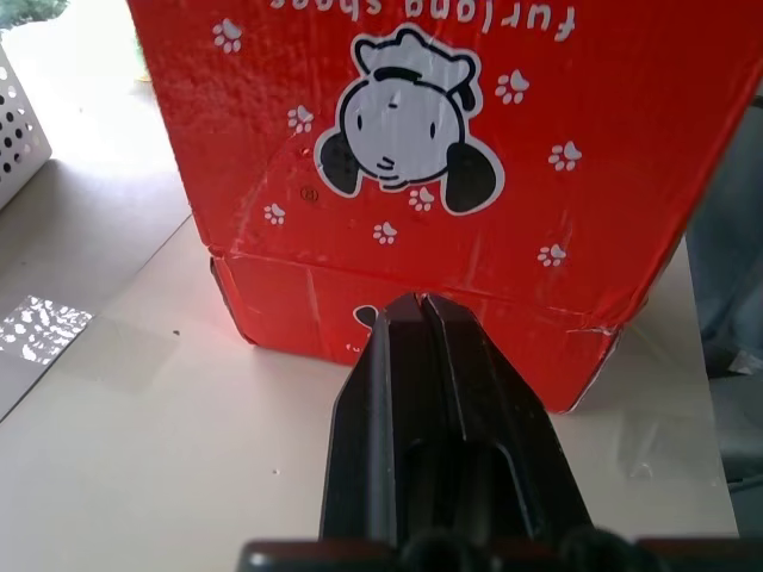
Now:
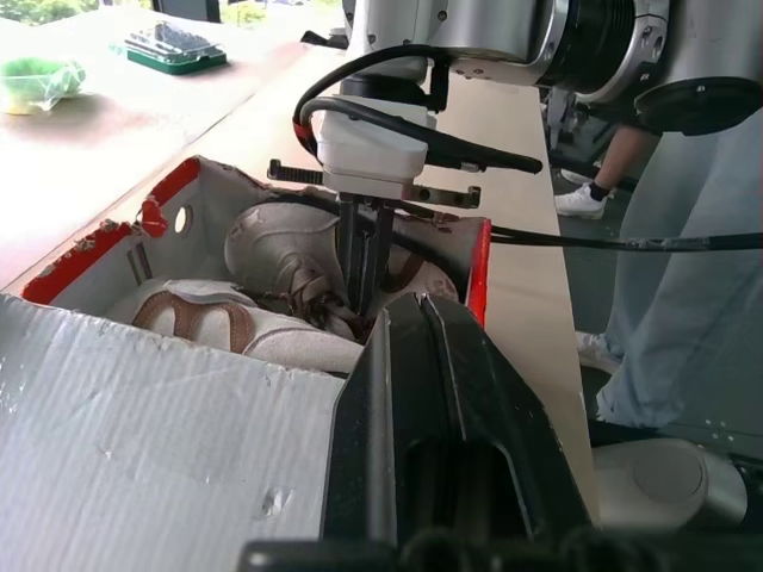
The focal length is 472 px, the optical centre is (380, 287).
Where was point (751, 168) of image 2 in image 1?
out of view
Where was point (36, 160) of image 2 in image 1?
hidden
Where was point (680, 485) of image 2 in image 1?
out of view
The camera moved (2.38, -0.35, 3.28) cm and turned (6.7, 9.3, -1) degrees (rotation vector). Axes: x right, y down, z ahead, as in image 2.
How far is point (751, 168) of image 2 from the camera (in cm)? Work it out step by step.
Match in image 1: out of view, so can't triangulate
Estimated depth ≈ 77.1 cm
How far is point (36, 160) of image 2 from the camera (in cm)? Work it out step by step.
Match in image 1: hidden, so can't triangulate
Estimated depth ≈ 41.3 cm
